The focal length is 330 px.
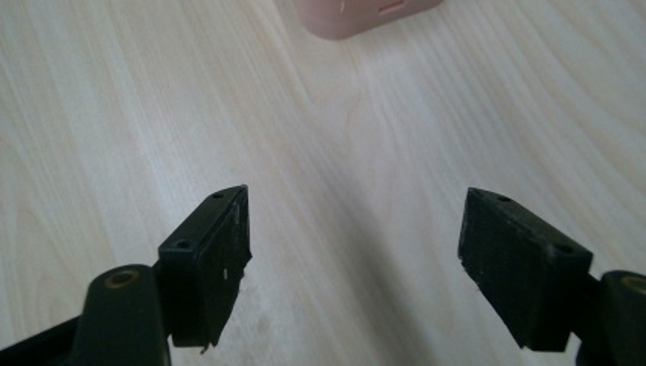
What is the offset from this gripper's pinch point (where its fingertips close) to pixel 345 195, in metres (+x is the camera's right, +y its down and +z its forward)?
(0.002, 0.000, 0.051)

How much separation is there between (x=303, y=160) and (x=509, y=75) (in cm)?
11.5

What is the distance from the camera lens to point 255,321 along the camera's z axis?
157 millimetres

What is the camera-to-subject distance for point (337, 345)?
15.3cm

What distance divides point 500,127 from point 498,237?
104 mm

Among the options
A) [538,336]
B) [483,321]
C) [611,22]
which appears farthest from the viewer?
[611,22]

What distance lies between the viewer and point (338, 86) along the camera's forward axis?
0.173m

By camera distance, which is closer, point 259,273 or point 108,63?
point 259,273

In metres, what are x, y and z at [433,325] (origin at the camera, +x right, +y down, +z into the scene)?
(0.051, 0.066, 0.152)

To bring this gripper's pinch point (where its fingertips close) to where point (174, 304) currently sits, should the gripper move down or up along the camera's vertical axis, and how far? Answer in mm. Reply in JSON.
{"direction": "down", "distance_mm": 19}

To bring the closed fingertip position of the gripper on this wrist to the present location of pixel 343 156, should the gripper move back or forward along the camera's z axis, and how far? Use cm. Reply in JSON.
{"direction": "forward", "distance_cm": 5.5}

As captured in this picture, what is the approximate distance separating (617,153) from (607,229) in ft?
0.125

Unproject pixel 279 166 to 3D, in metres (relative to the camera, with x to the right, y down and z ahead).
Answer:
(-0.022, -0.008, 0.168)

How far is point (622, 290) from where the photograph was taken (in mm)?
60

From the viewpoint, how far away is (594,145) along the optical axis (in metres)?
0.161

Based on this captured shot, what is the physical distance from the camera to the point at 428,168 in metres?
0.164

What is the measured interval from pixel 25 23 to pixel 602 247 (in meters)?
0.327

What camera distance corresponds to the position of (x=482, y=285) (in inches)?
3.52

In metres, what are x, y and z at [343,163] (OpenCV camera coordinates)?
(0.011, -0.009, 0.166)

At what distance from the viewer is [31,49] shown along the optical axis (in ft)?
0.612

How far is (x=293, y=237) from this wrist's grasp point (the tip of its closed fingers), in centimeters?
5.8

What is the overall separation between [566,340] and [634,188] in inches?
5.24

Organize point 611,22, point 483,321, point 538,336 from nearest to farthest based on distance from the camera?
point 538,336 < point 483,321 < point 611,22

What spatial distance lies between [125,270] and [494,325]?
152 millimetres

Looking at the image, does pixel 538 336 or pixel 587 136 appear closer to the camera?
pixel 538 336

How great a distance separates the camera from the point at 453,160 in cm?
16.4

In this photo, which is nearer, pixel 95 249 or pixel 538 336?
pixel 538 336
